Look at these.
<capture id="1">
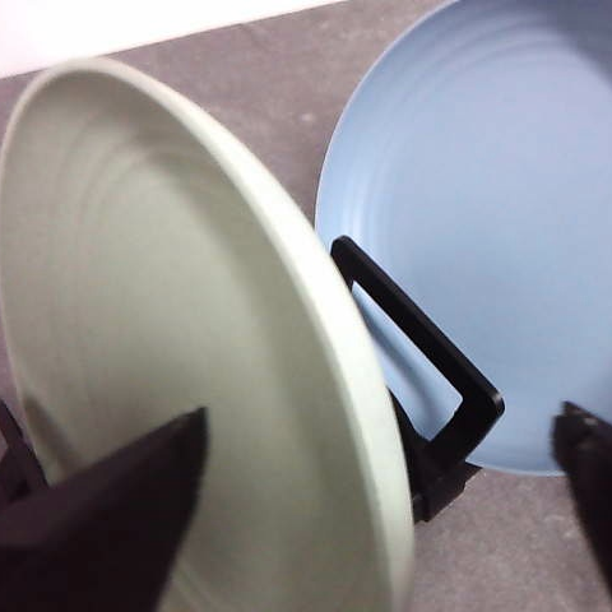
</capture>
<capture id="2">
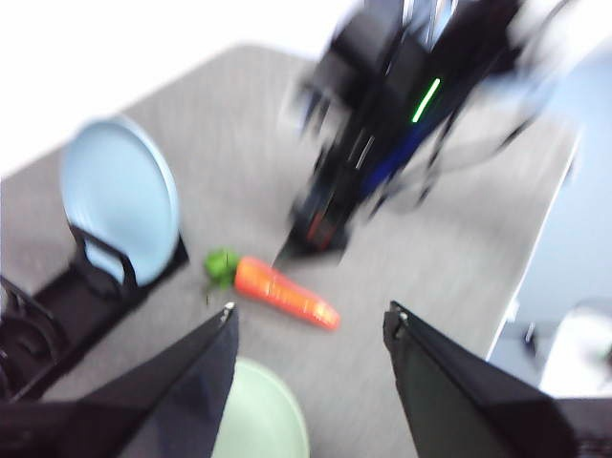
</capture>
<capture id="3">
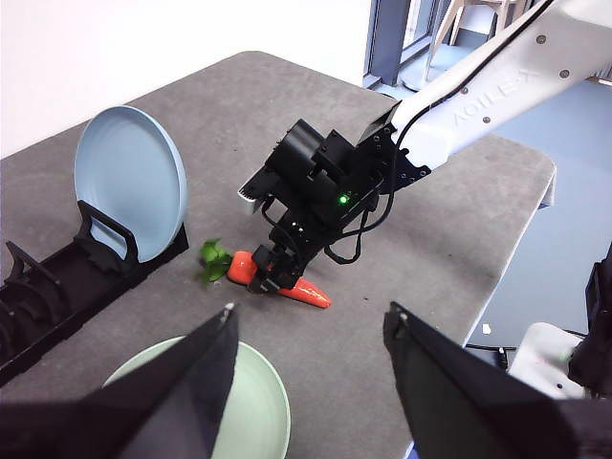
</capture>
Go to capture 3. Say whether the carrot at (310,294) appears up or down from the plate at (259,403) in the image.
Up

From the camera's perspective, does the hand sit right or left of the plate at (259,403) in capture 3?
Right

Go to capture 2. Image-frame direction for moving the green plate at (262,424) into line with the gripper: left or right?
Right

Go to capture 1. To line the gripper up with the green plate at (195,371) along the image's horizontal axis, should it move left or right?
Left

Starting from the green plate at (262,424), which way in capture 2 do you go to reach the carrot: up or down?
Up

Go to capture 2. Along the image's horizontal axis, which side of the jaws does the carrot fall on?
Left

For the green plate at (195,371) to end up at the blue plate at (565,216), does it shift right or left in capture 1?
Right

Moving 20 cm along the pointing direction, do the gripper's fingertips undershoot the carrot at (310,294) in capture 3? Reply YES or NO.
YES

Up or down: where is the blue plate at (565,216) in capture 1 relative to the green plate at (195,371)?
Up

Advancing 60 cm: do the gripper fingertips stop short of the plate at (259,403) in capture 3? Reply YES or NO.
NO

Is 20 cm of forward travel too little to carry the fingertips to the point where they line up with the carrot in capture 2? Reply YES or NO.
YES

